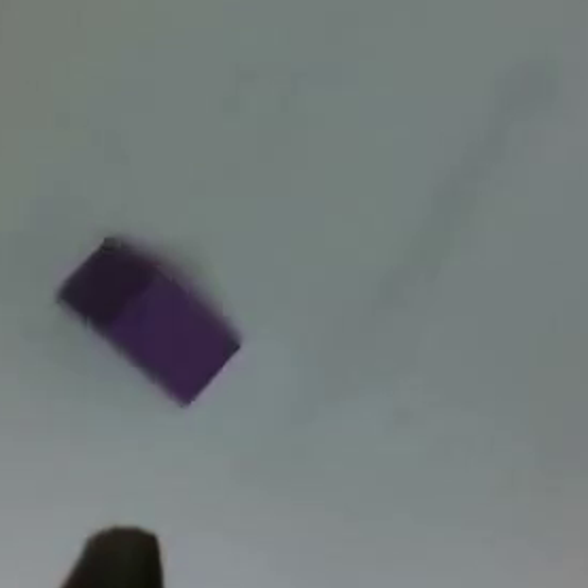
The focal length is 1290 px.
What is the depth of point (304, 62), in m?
0.428
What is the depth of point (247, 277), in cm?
40.7
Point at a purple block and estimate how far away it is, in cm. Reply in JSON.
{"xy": [141, 306], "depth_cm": 37.2}
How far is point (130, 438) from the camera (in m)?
0.395
